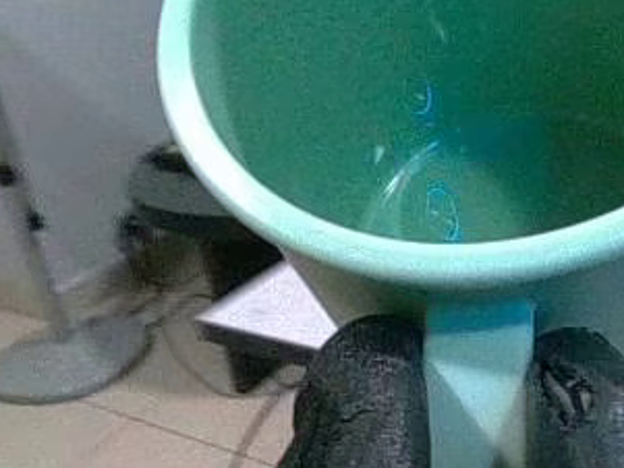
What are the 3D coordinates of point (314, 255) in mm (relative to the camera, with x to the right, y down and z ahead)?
(0, 2, 85)

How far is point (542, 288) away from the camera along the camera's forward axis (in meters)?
0.079

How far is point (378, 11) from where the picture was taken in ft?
0.465

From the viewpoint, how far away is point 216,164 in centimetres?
9.4

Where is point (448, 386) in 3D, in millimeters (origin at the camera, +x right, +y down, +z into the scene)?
(14, 15, 82)

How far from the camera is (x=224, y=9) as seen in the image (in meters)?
0.117

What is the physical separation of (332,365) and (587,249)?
26mm

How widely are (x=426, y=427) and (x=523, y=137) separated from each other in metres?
0.101

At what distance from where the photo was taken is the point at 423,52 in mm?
152

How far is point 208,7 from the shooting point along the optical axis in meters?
0.114

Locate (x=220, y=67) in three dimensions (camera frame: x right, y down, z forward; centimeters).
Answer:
(-1.2, -2.2, 11.5)

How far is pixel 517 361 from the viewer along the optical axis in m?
0.081

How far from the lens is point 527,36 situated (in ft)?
0.485

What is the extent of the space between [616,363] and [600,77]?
0.278 ft

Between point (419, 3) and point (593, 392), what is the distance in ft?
0.292

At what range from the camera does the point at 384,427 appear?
2.74 inches

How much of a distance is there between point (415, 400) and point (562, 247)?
20mm
